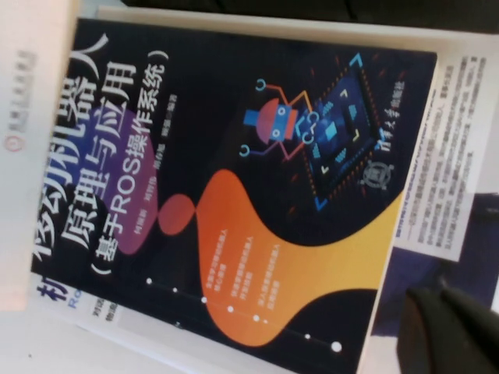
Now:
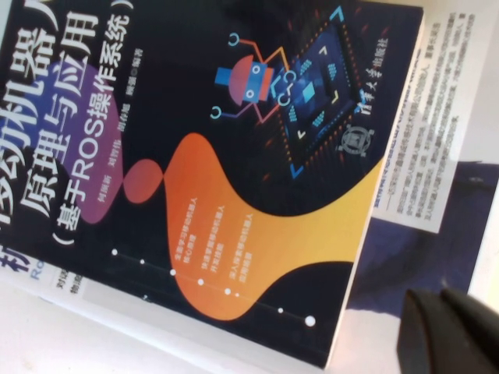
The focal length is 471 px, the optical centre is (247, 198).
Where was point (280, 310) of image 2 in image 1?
[307, 336]
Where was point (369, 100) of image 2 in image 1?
[388, 137]
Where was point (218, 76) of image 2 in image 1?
[246, 118]
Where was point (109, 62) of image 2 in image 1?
[146, 107]
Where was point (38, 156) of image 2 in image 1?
[79, 192]
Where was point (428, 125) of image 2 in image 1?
[445, 159]
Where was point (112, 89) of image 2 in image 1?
[149, 131]
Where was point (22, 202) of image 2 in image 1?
[63, 235]
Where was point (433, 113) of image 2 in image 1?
[449, 148]
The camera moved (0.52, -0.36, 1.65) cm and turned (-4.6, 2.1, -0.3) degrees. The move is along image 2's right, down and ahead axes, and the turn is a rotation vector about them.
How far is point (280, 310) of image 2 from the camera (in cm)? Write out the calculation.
In image 1: (307, 336)
Lens distortion: small
Without the rotation = (307, 336) rotated by (4.6, -2.1, 0.3) degrees = (288, 296)
Shift in y = 296 - 310 = -14 px
Pixels from centre = 296 - 198 = 98 px
Depth = (focal length * move down - pixels from centre * move ahead) / shift = (471 * (-0.36) - 98 * 1.65) / (-14) = (-169.56 - 161.7) / (-14) = -331.26 / (-14) = 23.7 cm
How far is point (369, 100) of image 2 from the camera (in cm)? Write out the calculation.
In image 1: (388, 137)
Lens distortion: small
Without the rotation = (388, 137) rotated by (4.6, -2.1, 0.3) degrees = (372, 100)
Shift in x = 372 - 369 = 3 px, too small to triangulate
Estimated depth: about 22.4 cm
